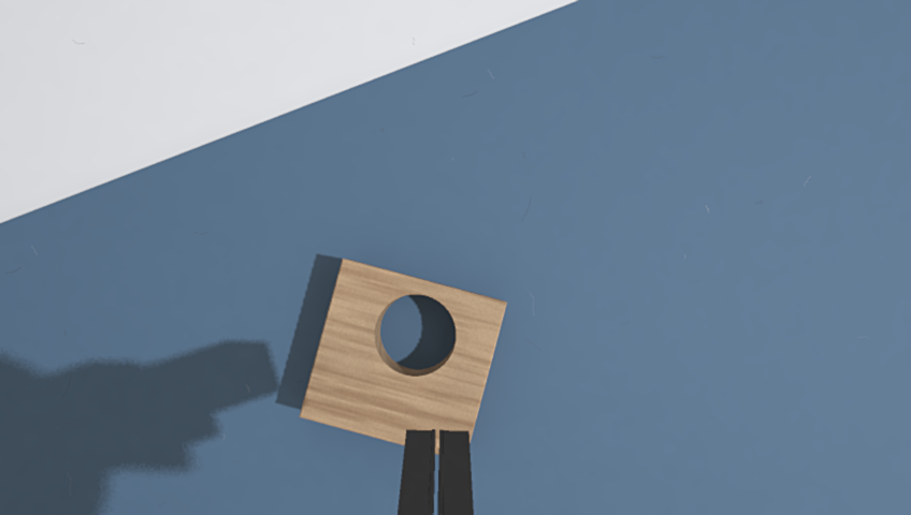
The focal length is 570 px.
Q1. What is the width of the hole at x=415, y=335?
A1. 29 millimetres

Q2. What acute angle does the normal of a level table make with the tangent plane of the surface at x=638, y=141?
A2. 90 deg

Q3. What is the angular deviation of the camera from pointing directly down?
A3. 2 deg

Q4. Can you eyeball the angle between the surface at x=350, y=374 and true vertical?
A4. 90 deg

